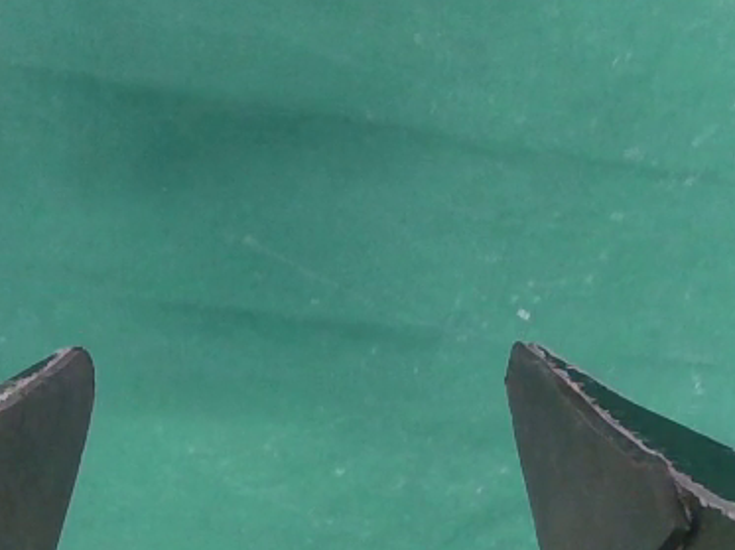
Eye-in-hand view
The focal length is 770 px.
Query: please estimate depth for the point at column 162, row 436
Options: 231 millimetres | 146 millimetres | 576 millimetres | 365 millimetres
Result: 231 millimetres
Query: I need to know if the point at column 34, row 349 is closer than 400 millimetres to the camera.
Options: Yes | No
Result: Yes
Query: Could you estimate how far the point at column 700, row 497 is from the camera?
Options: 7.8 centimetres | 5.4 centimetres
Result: 7.8 centimetres
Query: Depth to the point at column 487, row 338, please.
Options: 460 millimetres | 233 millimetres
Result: 233 millimetres
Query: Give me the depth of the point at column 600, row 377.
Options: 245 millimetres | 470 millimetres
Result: 245 millimetres
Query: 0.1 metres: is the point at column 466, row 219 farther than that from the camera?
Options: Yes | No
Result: Yes
